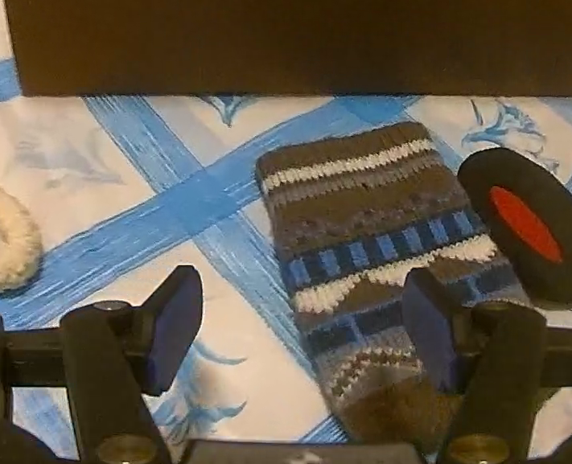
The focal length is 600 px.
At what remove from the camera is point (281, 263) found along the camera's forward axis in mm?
244

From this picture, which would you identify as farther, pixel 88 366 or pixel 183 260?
pixel 183 260

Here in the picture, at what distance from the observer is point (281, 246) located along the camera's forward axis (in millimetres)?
245

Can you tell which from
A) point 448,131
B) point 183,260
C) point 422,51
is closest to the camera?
point 183,260

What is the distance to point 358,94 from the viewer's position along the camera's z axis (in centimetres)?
30.8

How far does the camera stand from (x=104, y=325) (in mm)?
96

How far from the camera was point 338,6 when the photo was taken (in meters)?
0.254

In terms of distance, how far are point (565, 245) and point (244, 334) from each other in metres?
0.158

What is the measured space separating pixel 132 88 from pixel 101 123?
0.077 feet

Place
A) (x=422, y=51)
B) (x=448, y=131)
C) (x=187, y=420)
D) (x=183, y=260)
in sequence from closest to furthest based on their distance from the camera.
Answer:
(x=187, y=420) → (x=183, y=260) → (x=422, y=51) → (x=448, y=131)

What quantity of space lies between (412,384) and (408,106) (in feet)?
0.531

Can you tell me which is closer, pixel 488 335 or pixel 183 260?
pixel 488 335

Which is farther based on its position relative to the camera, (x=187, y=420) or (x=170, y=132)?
(x=170, y=132)

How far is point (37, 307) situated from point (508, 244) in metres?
0.201

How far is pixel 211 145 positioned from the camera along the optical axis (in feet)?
0.909

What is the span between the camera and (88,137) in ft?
0.878

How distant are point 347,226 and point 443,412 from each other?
85 millimetres

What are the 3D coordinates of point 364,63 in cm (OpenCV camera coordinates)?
(3.9, -8.3, 28.9)

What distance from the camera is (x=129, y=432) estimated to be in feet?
0.223

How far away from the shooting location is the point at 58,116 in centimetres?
27.1

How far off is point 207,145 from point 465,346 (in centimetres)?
19.9

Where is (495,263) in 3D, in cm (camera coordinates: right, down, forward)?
(8.7, 1.5, 24.2)

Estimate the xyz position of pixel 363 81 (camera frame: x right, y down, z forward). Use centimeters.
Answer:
(4.0, -7.7, 30.0)
